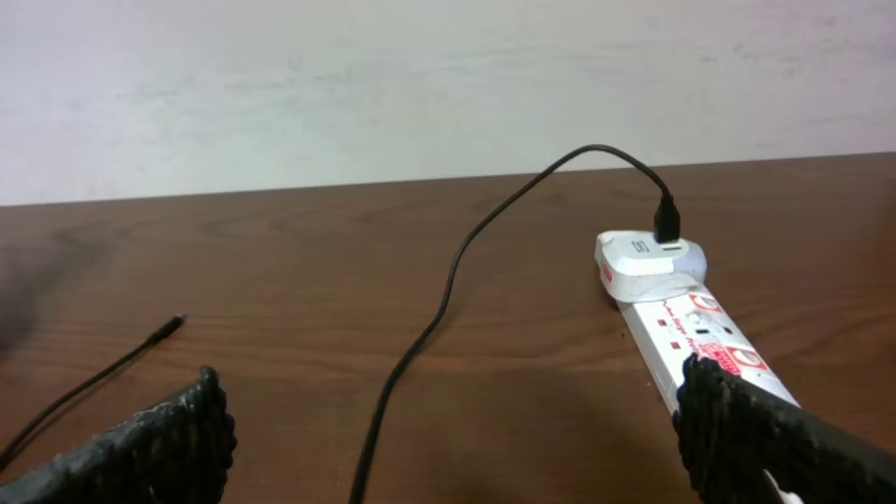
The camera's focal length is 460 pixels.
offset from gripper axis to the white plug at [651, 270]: Right by 14.4 cm and down by 7.4 cm.
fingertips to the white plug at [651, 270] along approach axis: 21.1 cm.
